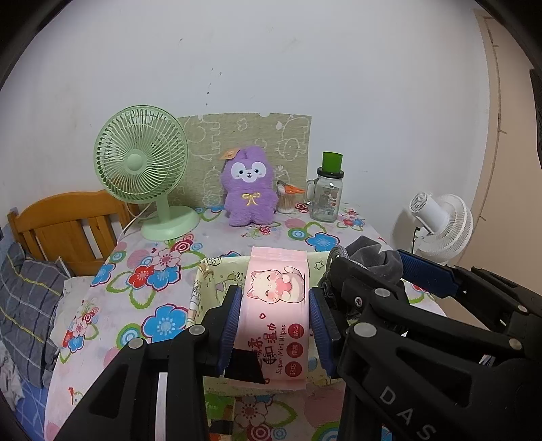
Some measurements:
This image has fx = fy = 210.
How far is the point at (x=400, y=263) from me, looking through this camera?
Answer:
I'd say 12.3 cm.
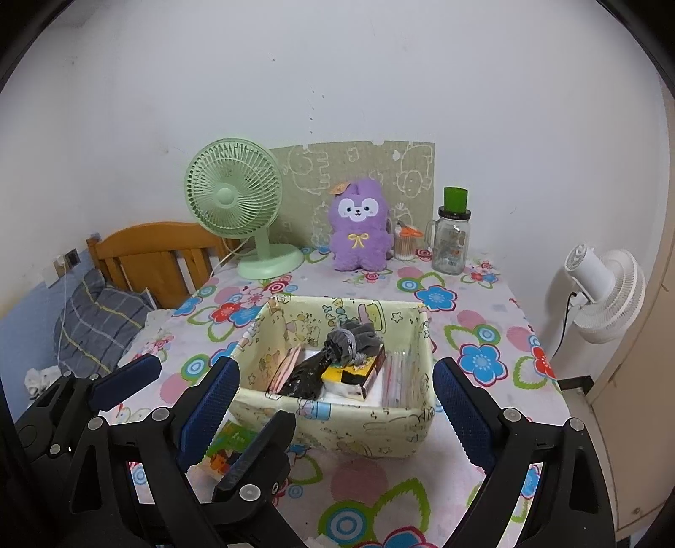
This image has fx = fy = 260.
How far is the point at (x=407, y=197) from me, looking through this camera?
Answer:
I'd say 61.2 cm.
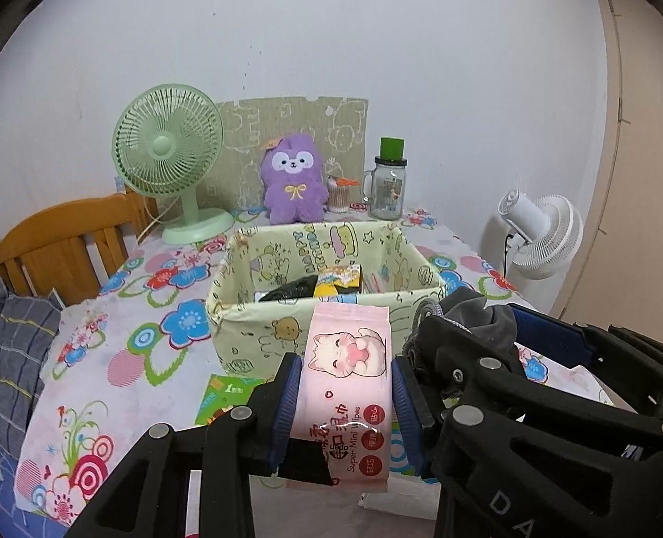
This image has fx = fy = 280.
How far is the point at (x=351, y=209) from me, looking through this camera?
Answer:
I'd say 68.9 cm.
